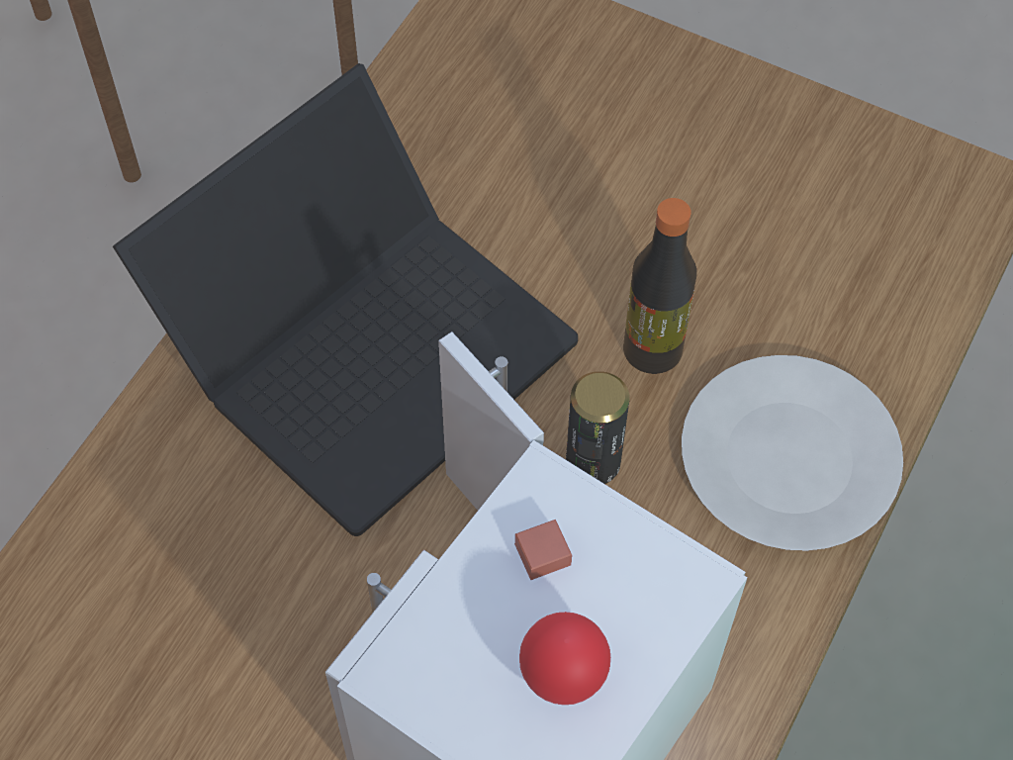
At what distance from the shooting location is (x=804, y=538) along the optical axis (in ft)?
5.09

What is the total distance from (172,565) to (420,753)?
1.372 ft

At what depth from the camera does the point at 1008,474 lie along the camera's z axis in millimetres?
2335

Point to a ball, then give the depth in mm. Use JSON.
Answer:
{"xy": [565, 658], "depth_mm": 1180}

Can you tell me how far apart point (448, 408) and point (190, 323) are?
0.29 m

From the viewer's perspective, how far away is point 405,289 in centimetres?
169.5

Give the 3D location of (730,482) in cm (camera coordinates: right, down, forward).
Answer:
(21.4, 9.8, 159.3)

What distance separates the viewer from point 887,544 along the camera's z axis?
7.478ft

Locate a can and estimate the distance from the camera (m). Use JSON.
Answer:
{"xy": [598, 425], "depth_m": 1.487}

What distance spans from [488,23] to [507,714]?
3.064 ft

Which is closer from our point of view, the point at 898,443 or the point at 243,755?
the point at 243,755

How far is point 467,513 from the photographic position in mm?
1582

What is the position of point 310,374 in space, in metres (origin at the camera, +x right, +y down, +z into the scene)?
(-0.194, -0.005, 1.644)

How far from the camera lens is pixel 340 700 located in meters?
1.26

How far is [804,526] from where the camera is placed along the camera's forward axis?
156.4cm

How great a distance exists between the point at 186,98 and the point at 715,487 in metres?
1.41

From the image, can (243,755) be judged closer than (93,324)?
Yes

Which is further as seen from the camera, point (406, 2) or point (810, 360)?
point (406, 2)

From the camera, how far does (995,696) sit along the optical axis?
2170 mm
